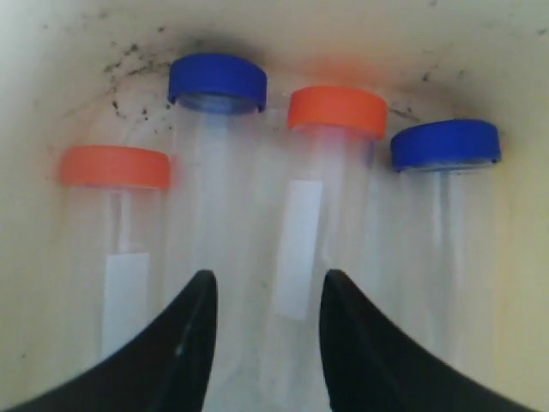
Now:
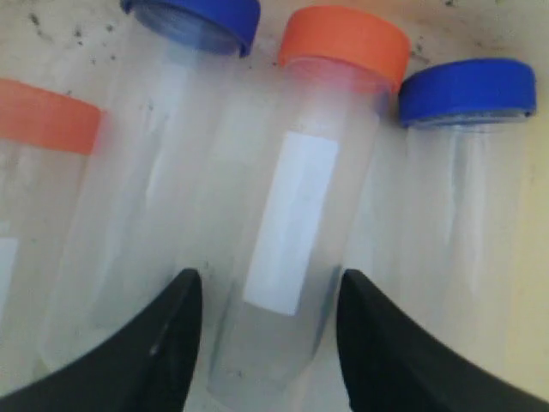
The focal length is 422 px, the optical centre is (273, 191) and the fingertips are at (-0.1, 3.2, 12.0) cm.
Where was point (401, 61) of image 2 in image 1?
[382, 122]
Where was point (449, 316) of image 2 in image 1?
[439, 321]
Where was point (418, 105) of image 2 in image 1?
[404, 156]
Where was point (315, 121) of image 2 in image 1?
[317, 170]
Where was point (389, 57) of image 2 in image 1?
[372, 120]
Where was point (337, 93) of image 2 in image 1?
[333, 148]
